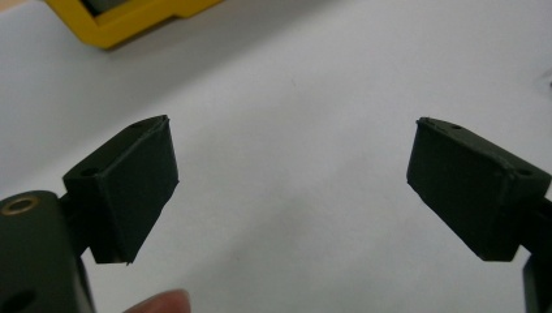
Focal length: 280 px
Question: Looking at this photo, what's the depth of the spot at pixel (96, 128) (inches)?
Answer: That's 7.4 inches.

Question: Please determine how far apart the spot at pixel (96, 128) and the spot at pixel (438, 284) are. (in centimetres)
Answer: Roughly 21.6 centimetres in a straight line.

